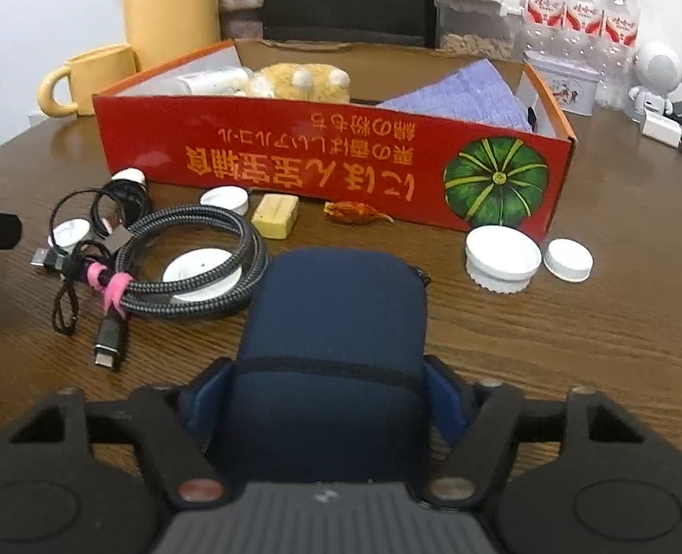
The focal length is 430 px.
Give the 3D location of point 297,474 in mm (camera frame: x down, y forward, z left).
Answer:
(53, 107, 11)

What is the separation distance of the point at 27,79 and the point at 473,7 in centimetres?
127.4

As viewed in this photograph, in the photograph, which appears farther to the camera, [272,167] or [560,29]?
[560,29]

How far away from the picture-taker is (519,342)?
0.19 metres

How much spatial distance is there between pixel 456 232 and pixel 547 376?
109 mm

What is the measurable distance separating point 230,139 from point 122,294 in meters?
0.12

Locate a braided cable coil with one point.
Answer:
[252,263]

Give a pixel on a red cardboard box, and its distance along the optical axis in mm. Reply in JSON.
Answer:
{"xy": [331, 163], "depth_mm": 247}

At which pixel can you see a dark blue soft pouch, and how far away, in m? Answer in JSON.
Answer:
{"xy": [331, 336], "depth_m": 0.135}

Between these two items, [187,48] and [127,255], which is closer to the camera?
[127,255]

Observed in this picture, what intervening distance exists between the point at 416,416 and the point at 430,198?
152mm

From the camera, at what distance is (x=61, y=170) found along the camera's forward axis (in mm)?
330

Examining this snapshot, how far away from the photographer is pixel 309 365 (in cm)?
12.6

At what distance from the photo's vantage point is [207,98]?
0.780ft

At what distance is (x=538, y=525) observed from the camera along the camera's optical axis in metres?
0.05

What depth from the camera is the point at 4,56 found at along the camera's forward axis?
93.8 cm

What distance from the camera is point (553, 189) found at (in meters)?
0.21

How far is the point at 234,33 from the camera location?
602 millimetres

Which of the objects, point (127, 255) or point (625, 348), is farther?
point (127, 255)

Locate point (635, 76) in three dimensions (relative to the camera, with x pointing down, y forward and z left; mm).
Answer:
(-298, 490, -452)
